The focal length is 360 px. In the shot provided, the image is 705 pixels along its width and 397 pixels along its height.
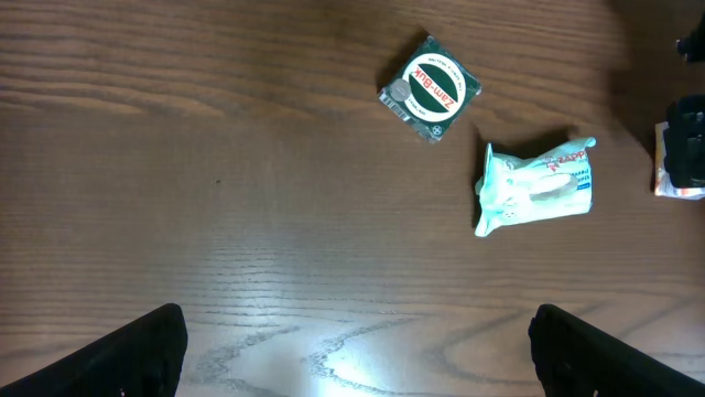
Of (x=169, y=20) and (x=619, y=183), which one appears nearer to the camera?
(x=169, y=20)

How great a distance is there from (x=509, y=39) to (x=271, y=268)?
11.83 inches

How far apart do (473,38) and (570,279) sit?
253 mm

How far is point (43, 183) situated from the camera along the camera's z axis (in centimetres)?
27.8

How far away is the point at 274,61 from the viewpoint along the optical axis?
0.299m

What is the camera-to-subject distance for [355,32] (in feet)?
1.011

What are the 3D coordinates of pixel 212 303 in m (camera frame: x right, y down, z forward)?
(-0.122, 0.089, 0.304)

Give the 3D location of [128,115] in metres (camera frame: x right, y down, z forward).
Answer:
(-0.182, -0.067, 0.285)

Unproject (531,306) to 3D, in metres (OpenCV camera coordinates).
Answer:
(0.173, 0.105, 0.350)

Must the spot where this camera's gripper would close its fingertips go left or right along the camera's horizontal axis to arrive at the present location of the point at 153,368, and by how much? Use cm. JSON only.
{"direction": "left", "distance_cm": 4.8}

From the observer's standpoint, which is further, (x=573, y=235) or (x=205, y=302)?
(x=573, y=235)

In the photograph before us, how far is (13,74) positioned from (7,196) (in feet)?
0.308

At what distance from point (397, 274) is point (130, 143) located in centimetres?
25.0

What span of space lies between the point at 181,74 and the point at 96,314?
0.208 m

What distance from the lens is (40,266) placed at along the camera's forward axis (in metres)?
0.281

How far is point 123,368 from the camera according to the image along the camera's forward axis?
0.075 m

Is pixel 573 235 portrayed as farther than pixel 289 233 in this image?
Yes

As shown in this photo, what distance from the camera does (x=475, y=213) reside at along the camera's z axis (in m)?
0.335

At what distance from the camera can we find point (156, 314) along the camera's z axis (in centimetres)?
8.7

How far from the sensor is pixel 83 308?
28.8cm

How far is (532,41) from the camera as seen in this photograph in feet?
1.093

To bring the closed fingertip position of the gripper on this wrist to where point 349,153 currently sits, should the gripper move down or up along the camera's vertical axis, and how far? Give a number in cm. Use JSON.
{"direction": "up", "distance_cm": 7.3}

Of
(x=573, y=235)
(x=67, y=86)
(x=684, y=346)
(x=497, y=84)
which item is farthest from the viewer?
(x=684, y=346)

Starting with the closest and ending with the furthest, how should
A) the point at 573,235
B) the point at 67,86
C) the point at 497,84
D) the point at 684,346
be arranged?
the point at 67,86 < the point at 497,84 < the point at 573,235 < the point at 684,346

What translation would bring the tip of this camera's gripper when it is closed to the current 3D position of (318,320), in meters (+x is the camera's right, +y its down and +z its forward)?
(-0.032, 0.074, 0.223)

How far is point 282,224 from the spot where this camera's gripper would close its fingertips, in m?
0.223

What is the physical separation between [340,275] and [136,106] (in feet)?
0.719
